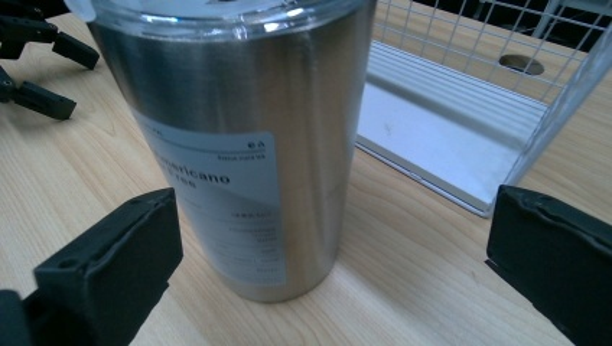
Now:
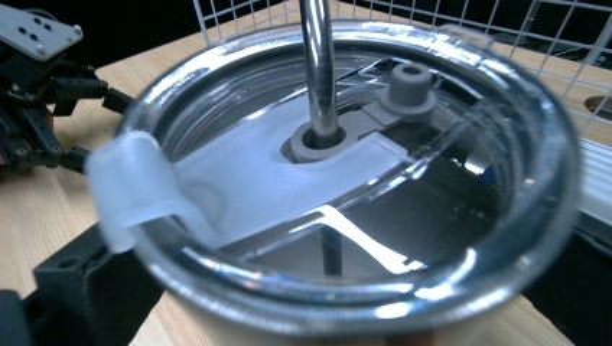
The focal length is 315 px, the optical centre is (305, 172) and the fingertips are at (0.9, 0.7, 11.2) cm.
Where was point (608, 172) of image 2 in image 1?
[498, 105]
